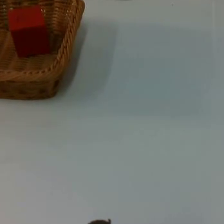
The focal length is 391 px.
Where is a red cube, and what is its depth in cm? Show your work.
Location: (29, 31)
Opposite edges: (10, 34), (47, 28)
Apparent size = √((47 − 10)² + (34 − 28)²) = 37 px
Real size ≈ 5.1 cm
Depth = focal length × real size ÷ apparent size = 391 × 5.1 ÷ 37 = 53.9 cm
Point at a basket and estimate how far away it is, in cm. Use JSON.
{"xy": [1, 81], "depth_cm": 49.1}
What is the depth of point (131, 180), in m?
0.459
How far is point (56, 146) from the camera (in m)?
0.492
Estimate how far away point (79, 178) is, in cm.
46.2
